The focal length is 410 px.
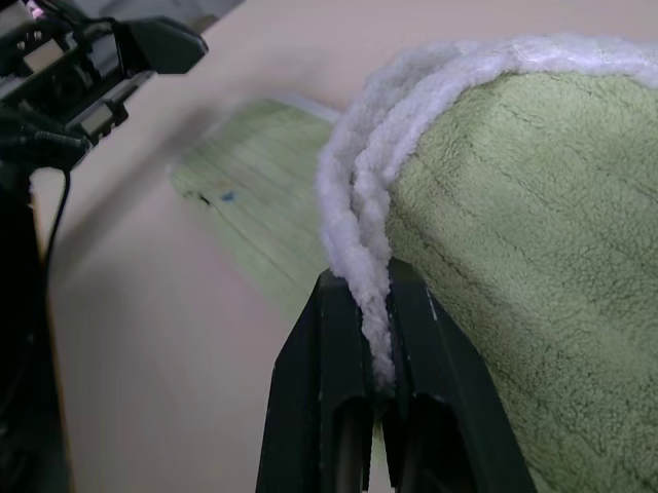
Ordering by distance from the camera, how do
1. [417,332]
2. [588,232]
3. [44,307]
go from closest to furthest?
[417,332] < [588,232] < [44,307]

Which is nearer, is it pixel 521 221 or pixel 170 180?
pixel 521 221

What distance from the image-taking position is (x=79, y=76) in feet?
0.68

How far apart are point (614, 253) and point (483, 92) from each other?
0.166ft

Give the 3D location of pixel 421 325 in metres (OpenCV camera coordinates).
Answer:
(0.015, 0.013, 0.064)

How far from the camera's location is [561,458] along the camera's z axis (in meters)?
0.07

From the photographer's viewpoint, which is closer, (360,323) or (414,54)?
(360,323)

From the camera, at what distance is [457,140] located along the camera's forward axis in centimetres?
10.7

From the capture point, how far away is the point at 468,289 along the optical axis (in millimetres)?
94

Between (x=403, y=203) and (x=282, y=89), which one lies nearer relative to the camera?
(x=403, y=203)

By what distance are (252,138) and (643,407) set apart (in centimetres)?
27.5

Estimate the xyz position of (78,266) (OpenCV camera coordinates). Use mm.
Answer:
(-192, 17, 314)

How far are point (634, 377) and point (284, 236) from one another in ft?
0.54

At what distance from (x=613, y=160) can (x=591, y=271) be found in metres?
0.03

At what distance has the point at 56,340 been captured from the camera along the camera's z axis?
0.27 metres

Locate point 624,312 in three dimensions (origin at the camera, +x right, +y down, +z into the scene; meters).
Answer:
(0.061, 0.014, 0.082)

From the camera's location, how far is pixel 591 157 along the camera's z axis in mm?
97

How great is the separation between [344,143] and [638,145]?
68 millimetres

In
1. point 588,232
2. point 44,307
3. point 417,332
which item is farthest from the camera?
point 44,307

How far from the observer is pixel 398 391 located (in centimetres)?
6.1

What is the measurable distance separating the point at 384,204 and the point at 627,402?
59 millimetres

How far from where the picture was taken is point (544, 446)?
7.8 centimetres

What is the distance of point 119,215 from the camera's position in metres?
0.33
